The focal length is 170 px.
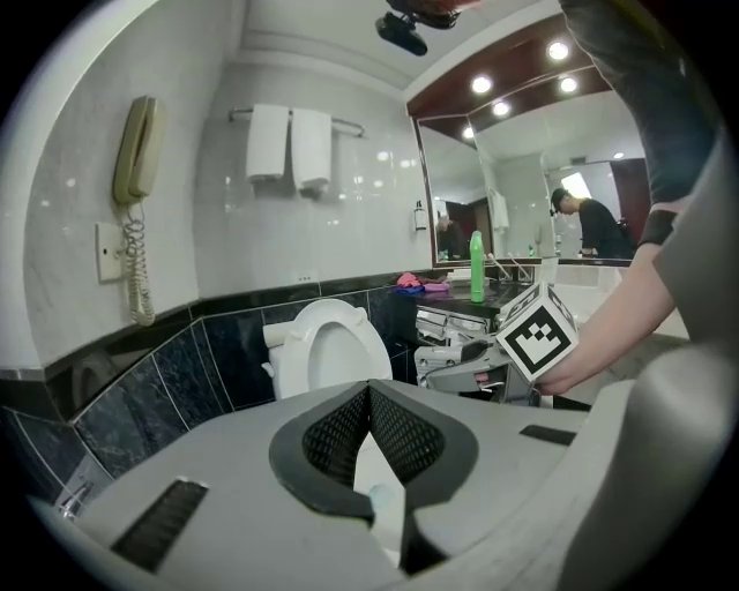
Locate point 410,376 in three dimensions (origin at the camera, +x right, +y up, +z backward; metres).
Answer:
(0.288, -0.538, -1.021)

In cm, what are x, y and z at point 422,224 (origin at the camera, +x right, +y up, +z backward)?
(30.3, 35.9, -86.9)

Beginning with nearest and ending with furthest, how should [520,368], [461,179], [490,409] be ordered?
[490,409] → [520,368] → [461,179]

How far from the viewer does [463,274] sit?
0.87m

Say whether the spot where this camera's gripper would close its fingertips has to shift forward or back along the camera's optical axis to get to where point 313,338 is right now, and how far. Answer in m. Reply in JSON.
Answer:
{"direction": "forward", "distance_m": 0.352}

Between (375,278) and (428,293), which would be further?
(375,278)

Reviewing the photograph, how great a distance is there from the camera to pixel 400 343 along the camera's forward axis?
0.94 metres

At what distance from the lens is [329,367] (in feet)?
1.68

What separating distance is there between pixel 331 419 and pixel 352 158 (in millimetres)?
945

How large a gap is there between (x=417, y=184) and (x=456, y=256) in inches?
19.55

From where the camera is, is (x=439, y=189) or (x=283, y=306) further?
(x=439, y=189)

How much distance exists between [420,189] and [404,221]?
0.867 feet

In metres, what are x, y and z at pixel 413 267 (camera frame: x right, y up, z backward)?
(0.273, 0.138, -0.945)

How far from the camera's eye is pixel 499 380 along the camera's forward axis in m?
0.16

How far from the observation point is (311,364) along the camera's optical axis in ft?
1.52

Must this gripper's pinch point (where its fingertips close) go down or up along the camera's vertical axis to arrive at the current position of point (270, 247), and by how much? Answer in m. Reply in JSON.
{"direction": "up", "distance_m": 0.218}

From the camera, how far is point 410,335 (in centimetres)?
78.5

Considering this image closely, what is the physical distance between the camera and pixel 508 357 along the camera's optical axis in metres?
0.15

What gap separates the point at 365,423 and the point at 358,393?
0.082 ft

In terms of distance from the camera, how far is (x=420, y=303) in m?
0.70

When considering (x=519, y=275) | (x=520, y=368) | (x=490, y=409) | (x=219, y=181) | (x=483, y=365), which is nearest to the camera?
(x=490, y=409)

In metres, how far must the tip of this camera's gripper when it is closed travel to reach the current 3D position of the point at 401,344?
0.90

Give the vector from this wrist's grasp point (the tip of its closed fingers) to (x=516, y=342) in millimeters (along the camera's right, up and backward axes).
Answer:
(143, 3, -28)

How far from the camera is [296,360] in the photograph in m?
0.43

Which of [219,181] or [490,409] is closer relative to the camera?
[490,409]

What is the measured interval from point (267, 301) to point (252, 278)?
0.10 metres

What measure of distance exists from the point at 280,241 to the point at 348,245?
0.28m
